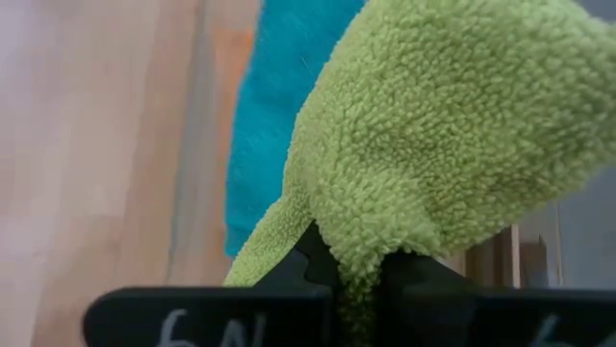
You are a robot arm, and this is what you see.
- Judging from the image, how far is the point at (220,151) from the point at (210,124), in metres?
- About 0.023 metres apart.
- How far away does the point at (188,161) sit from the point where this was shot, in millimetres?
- It's about 230 millimetres away.
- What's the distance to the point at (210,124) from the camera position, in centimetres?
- I'd say 23.5 centimetres.
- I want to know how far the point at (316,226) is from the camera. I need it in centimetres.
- The point at (316,226) sits about 9.2 centimetres away.
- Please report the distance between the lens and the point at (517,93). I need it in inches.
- Around 3.0 inches.
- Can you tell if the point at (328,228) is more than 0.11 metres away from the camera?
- No
